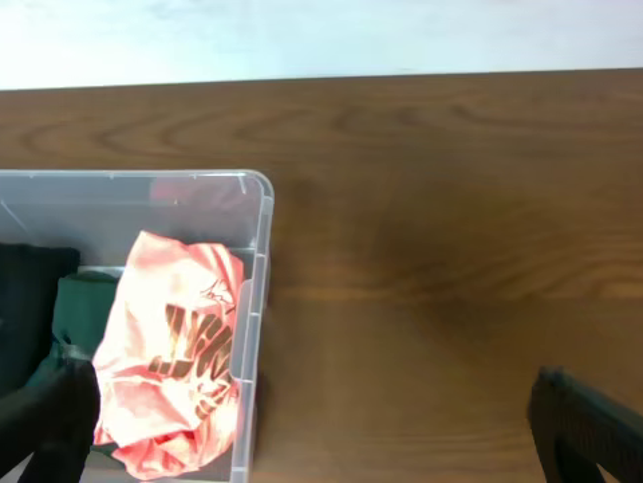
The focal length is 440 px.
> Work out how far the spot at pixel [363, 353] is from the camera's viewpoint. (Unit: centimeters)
44.9 cm
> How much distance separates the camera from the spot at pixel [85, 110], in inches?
24.8 in
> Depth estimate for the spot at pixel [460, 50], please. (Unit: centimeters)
60.7 cm
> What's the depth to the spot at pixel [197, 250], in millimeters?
441 mm
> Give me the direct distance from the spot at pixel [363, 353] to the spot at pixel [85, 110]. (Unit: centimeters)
53.0 cm
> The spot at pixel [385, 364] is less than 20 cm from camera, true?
no
